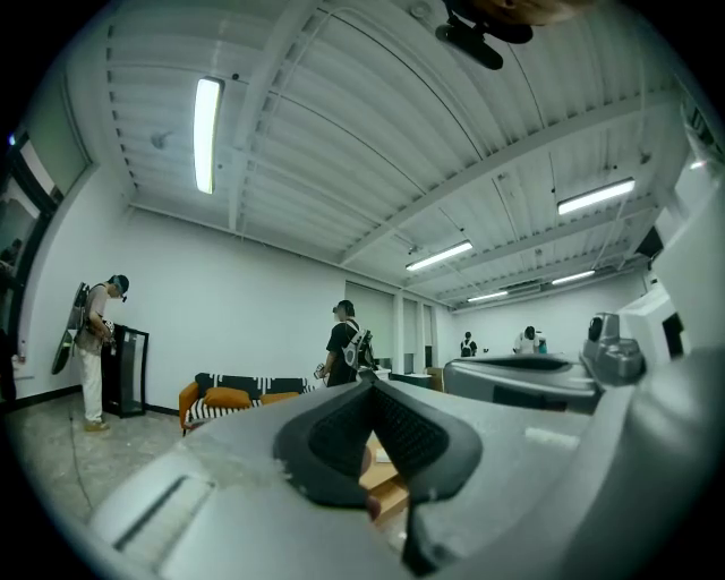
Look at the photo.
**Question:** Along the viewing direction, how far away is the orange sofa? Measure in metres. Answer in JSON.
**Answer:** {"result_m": 1.32}

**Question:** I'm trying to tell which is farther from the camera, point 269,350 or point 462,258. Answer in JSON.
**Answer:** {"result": "point 462,258"}

